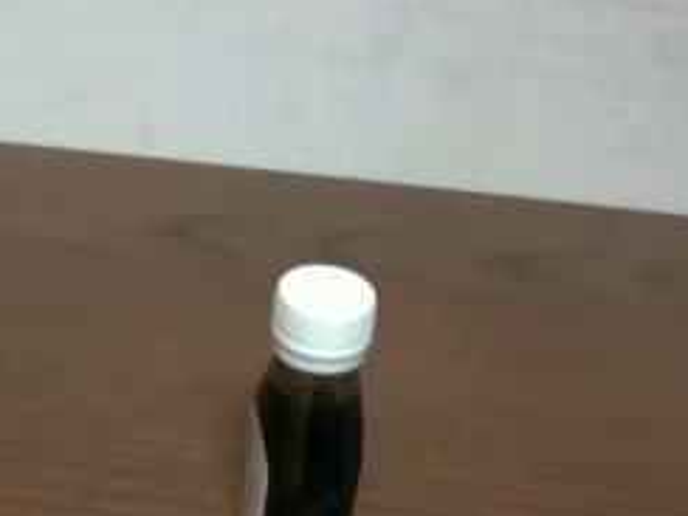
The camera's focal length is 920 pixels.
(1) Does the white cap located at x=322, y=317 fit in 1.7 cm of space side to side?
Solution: No.
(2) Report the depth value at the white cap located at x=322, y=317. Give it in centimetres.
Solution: 25.9 cm.
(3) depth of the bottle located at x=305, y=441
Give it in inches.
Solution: 10.9 in.
